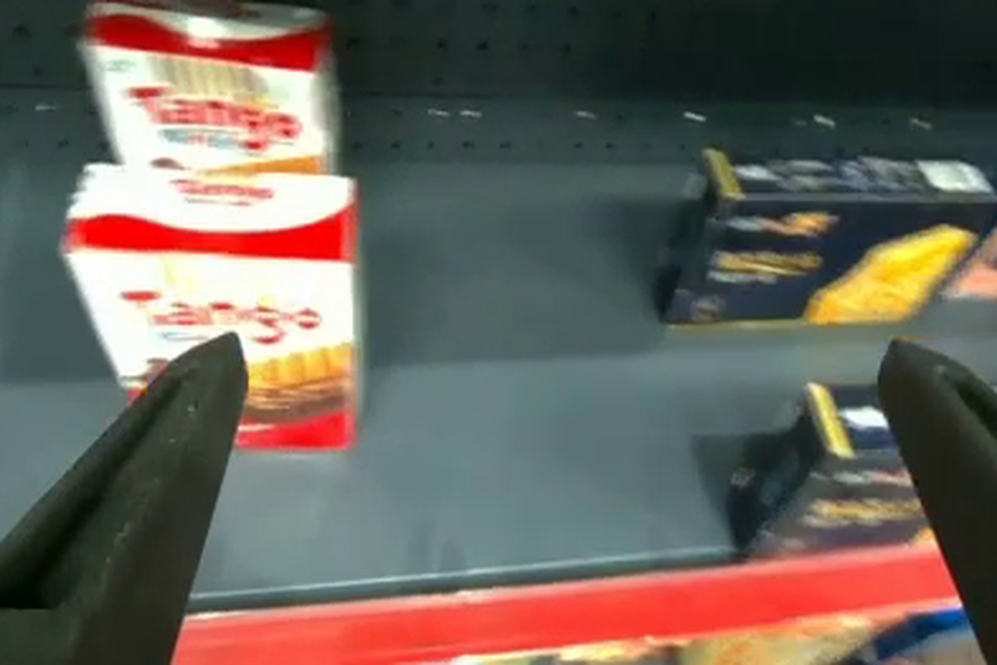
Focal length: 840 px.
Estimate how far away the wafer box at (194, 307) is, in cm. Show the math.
Real size ≈ 10.6 cm
Endpoints: (84, 302), (358, 315)
Apparent size = sqrt((358 - 84)^2 + (315 - 302)^2) = 274 px
Depth = focal length * real size / apparent size = 840 * 10.6 / 274 = 32.5 cm
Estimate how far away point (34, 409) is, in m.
0.427
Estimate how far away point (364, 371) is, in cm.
46.9
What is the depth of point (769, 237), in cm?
46.8
